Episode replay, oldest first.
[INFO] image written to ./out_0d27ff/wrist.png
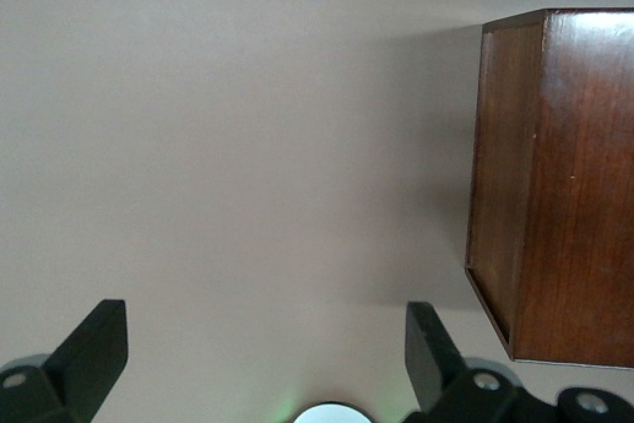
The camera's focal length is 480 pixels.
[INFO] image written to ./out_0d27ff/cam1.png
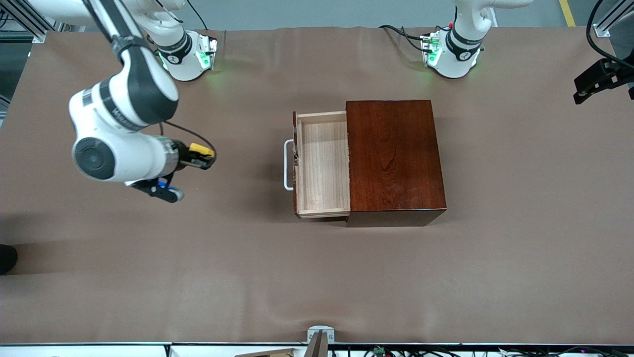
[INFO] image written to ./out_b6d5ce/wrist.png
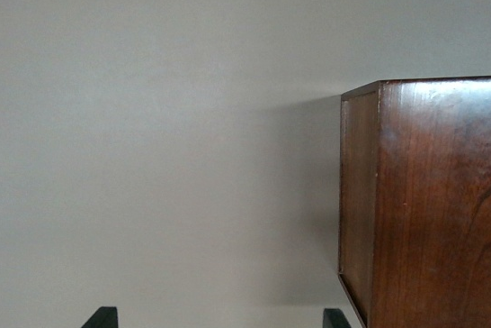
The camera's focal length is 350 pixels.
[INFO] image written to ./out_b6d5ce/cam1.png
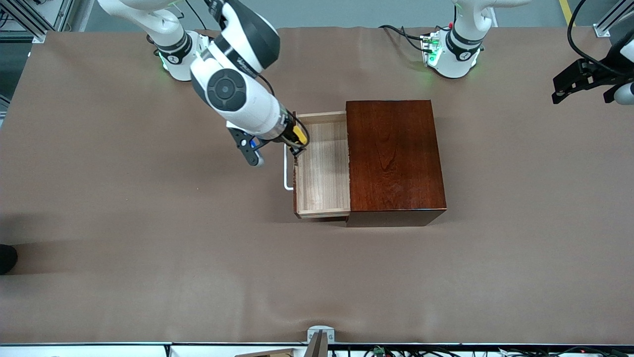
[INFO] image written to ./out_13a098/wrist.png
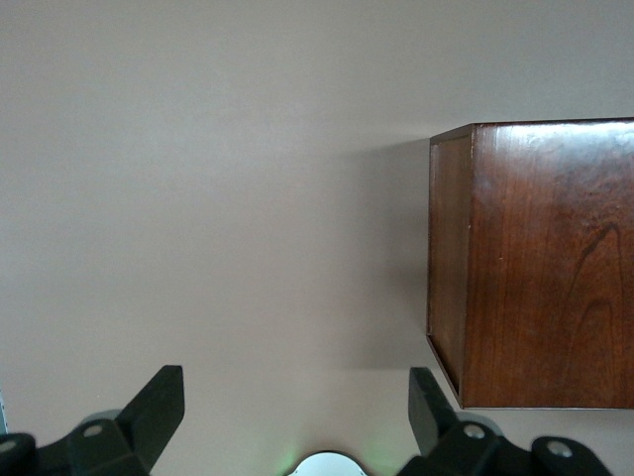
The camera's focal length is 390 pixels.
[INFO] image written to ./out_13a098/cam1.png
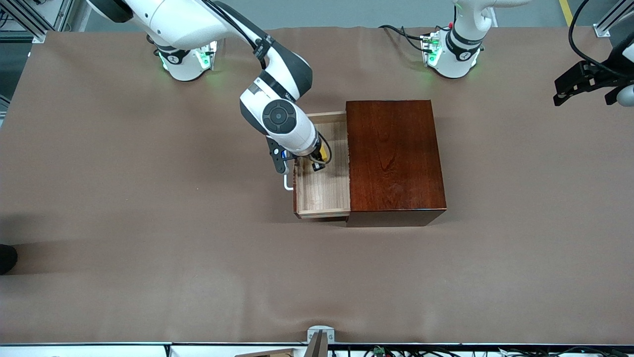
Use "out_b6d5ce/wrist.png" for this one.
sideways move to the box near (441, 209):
Right by 26.1 centimetres
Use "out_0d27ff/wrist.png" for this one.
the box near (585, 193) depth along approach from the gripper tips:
27.4 centimetres
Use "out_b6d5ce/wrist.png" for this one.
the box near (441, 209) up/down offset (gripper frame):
Up by 2.0 centimetres
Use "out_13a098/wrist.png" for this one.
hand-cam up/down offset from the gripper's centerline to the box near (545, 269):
Up by 0.7 centimetres
